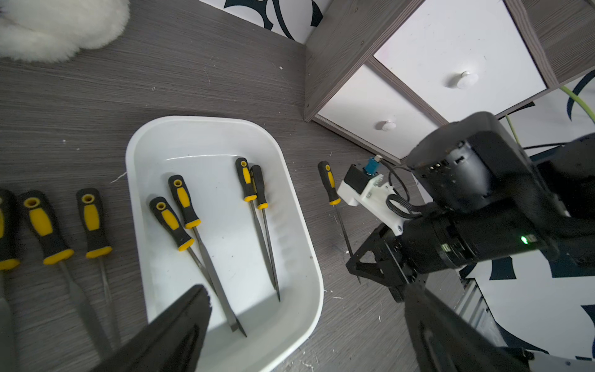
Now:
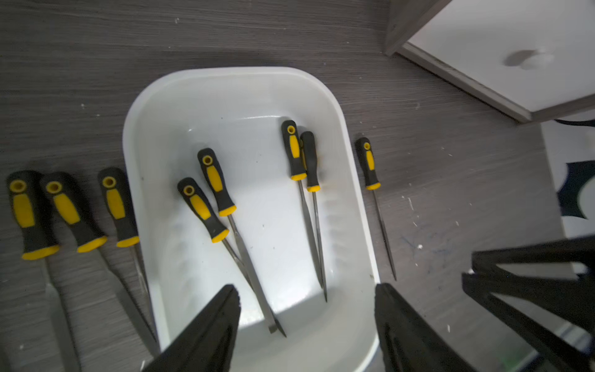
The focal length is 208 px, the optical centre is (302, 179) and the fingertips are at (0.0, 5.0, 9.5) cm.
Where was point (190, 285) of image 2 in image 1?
[157, 289]
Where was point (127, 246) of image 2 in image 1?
[96, 257]
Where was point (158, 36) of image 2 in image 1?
[137, 97]
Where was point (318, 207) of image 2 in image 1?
[267, 221]
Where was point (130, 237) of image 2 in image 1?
[101, 248]
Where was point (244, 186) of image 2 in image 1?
[206, 206]
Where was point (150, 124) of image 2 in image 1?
[141, 152]
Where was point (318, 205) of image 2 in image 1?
[267, 220]
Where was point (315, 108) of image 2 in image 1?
[261, 148]
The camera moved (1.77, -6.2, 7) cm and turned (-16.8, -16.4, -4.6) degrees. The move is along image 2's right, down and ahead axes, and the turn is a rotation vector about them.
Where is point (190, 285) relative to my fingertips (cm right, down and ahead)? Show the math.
Match in image 1: (157, 289)
Lens distortion: small
Corrected for the turn = (157, 289) rotated by (16.8, 16.4, 4.6) degrees = (237, 203)
Parallax in y = 203 − 285 = -82 px
Pixels from centre = 203 − 179 = 24 px
Depth = (focal length × move down − pixels from centre × move ahead) ÷ parallax = (208 × (-6.2) − 24 × 7) ÷ (-82) = (-1289.6 − 168) ÷ (-82) = -1457.6 ÷ (-82) = 17.8 cm
Right of the camera ≈ -9.7 cm
Down from the camera ≈ 8.5 cm
Offset = (right, down, depth) − fingertips = (-9.7, 8.5, 17.8) − (0.0, 5.0, 9.5) = (-9.7, 3.5, 8.3) cm
Between the fingers? no
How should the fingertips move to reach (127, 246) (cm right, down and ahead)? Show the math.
Match in image 1: (96, 257)
Lens distortion: small
Corrected for the turn = (96, 257) rotated by (16.8, 16.4, 4.6) degrees = (194, 174)
Parallax in y = 174 − 246 = -72 px
Pixels from centre = 174 − 179 = -5 px
Depth = (focal length × move down − pixels from centre × move ahead) ÷ parallax = (208 × (-6.2) − (-5) × 7) ÷ (-72) = (-1289.6 − (-35)) ÷ (-72) = -1254.6 ÷ (-72) = 17.4 cm
Right of the camera ≈ -14.8 cm
Down from the camera ≈ 5.4 cm
Offset = (right, down, depth) − fingertips = (-14.8, 5.4, 17.4) − (0.0, 5.0, 9.5) = (-14.8, 0.4, 7.9) cm
Between the fingers? no
